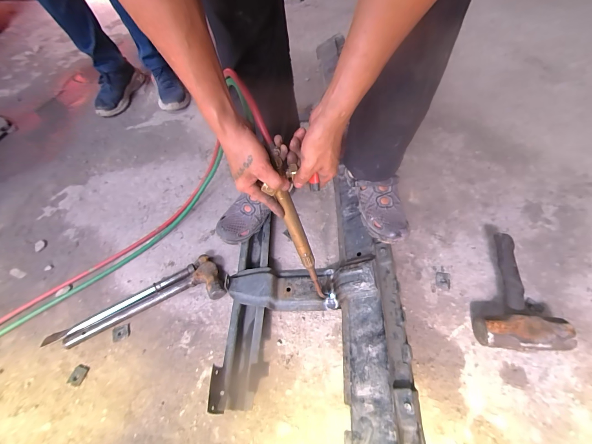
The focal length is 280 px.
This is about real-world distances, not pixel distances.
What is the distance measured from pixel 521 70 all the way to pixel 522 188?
0.618 meters

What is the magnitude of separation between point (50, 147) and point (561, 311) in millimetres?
1635

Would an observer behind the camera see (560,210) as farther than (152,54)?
No

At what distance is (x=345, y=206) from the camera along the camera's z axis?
0.720 m

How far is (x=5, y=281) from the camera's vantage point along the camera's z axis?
28.11 inches

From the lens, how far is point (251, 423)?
529 mm

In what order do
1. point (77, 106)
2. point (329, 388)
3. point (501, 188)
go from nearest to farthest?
point (329, 388) < point (501, 188) < point (77, 106)

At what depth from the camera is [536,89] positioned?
995 millimetres

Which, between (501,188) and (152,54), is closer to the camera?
(501,188)

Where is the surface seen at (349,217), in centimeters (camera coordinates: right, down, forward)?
(13.5, -1.1, 69.5)

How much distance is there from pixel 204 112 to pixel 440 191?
2.252ft

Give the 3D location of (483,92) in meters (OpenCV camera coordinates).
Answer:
(0.670, -0.463, 0.985)

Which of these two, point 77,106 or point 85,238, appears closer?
point 85,238

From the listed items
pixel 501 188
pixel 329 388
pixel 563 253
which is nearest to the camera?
pixel 329 388

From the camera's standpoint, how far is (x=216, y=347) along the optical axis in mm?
606

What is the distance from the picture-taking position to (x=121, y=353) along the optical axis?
602 millimetres

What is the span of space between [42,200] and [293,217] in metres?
0.868

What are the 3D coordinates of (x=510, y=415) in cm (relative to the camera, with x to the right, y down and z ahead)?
(39.5, 35.7, 50.8)

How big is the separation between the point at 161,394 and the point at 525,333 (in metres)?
0.724

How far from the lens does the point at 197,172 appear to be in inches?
35.41

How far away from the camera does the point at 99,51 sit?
1017 mm

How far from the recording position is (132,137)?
1.027 metres

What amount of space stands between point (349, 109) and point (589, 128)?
3.302 ft
